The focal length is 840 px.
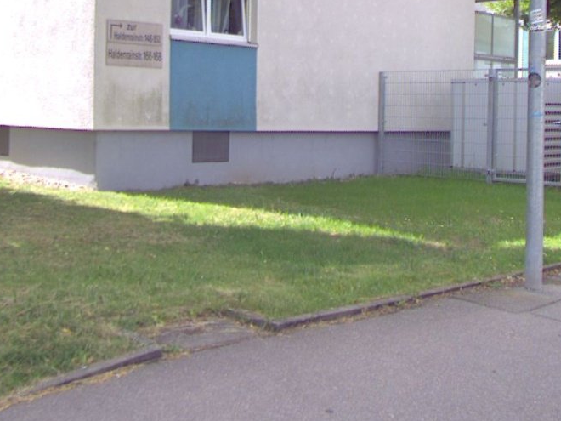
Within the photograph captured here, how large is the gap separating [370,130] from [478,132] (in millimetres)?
1977

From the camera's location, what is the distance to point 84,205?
32.0 feet

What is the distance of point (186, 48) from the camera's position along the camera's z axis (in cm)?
1236

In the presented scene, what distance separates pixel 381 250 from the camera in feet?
26.4

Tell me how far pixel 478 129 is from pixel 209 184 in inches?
218

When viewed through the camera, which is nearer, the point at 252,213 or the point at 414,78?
the point at 252,213

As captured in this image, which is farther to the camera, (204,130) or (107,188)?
(204,130)

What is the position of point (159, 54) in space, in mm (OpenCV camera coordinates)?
(-1748, -2146, 11926)

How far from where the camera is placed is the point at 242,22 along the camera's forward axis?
13588mm

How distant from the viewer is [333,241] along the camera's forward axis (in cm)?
836

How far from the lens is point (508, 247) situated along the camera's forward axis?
824 cm

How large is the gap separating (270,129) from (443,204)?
3878 mm

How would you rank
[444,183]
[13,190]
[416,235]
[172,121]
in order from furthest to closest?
[444,183], [172,121], [13,190], [416,235]

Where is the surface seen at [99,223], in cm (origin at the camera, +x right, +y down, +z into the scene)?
(-190, 12, 881)

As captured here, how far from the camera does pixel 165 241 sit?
315 inches

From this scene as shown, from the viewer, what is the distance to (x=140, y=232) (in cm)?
833

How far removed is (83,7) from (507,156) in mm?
7958

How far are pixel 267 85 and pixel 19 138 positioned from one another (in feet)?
13.1

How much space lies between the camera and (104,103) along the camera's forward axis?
1141 centimetres

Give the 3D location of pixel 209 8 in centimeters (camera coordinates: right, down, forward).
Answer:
(-110, -302, 1283)

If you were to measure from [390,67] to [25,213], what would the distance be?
873 cm

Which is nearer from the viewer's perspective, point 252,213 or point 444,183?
point 252,213

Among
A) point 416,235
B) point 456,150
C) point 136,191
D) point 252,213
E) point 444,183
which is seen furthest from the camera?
point 456,150
